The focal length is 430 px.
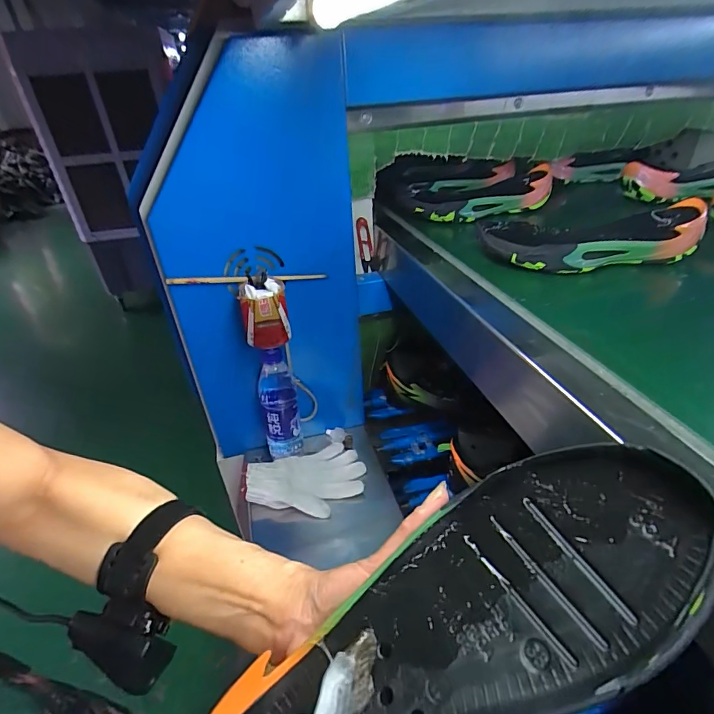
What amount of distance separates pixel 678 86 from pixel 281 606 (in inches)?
35.45

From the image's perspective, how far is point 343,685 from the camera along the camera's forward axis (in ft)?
0.650

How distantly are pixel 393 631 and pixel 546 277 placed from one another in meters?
0.409

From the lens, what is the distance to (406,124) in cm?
61.2

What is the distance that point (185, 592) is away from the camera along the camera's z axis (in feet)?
0.905

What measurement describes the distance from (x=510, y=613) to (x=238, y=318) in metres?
0.560

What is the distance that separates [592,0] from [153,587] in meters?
0.658

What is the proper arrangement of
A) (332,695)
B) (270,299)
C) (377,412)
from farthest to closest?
1. (377,412)
2. (270,299)
3. (332,695)

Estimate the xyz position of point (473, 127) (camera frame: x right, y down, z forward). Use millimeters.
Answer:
(173, -342, 639)

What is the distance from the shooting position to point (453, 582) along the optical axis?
226 millimetres

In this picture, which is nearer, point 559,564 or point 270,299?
point 559,564

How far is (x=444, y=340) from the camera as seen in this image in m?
0.525

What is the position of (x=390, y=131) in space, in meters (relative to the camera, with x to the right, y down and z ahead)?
(0.047, -0.322, 0.615)

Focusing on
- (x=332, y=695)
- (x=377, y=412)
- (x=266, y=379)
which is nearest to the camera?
(x=332, y=695)

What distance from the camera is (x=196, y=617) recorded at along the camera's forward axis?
0.911 feet

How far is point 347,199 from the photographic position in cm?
69.1

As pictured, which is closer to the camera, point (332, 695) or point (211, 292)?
point (332, 695)

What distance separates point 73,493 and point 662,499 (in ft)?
1.153

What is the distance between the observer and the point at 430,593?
0.742ft

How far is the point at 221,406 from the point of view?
0.768m

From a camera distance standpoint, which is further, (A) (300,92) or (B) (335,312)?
(B) (335,312)

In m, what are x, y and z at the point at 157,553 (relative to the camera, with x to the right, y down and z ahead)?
(-0.133, 0.131, 0.287)

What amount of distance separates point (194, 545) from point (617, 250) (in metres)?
0.513
